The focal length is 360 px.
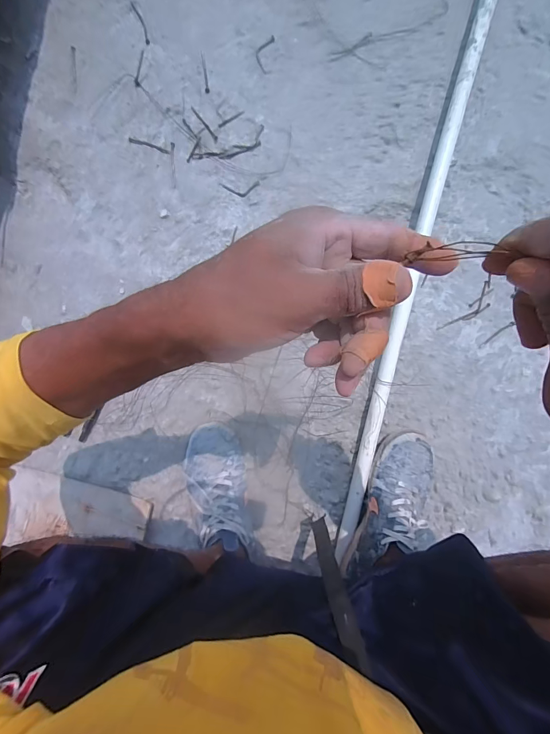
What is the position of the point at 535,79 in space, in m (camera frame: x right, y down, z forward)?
(0.437, -0.481, 0.598)

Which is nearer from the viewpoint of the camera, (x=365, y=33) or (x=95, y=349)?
(x=95, y=349)

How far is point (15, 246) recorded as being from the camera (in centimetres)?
60.6

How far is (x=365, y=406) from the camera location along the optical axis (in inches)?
24.43

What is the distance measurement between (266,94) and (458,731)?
2.817 feet

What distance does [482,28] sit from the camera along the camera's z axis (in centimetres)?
55.6

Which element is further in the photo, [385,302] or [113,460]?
[113,460]

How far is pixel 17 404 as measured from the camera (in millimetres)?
226

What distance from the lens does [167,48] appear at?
60.3 cm

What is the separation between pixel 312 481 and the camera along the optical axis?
2.040ft

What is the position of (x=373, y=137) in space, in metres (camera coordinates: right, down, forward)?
(0.169, -0.391, 0.608)

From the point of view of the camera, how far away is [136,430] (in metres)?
0.618

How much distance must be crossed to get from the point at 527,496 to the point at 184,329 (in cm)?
70.8

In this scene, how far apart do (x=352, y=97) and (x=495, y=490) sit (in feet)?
2.357

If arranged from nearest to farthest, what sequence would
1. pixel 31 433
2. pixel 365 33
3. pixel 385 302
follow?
pixel 385 302, pixel 31 433, pixel 365 33

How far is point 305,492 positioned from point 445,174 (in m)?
0.574

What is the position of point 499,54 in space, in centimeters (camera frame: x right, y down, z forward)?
(37.7, -52.4, 59.7)

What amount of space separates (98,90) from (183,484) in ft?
2.251

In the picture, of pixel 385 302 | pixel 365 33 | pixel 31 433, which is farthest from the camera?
pixel 365 33

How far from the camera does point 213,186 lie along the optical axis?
61.6 centimetres

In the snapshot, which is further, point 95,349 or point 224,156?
point 224,156

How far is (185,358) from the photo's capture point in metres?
0.209

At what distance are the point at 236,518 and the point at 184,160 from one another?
59.9 centimetres
